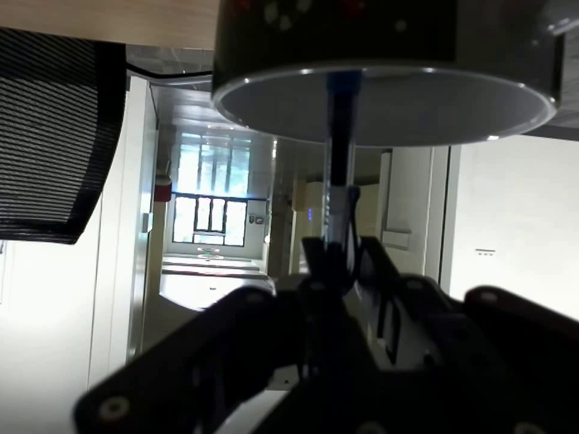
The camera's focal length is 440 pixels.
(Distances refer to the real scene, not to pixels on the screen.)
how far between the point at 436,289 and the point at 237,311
About 5.8cm.
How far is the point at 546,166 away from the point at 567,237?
About 54.0cm.
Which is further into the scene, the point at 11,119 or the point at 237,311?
The point at 11,119.
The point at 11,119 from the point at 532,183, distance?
About 356.7cm.
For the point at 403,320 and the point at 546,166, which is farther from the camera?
The point at 546,166.
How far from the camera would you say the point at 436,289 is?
About 13.0cm.
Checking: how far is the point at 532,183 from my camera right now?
About 338.8cm.
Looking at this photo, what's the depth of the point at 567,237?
About 341.4cm.
